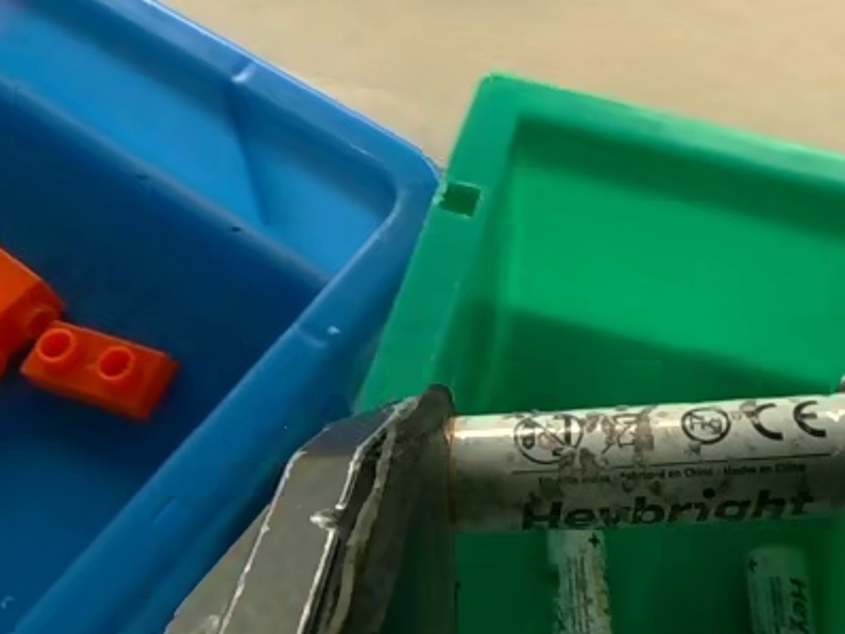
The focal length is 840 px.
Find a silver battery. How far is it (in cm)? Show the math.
Location: (652, 461)
Endpoints: (655, 406), (662, 523)
Span in pixels = √((662 − 655)² + (523 − 406)²) = 117 px
Physical span ≈ 1.3 cm
Distance from the camera = focal length × physical span ÷ span in pixels = 840 × 1.3 ÷ 117 = 9.3 cm
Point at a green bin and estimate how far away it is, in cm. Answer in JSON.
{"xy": [729, 242], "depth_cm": 17.5}
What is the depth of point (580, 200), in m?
0.177
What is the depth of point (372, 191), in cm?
18.5
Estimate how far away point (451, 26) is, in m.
0.263
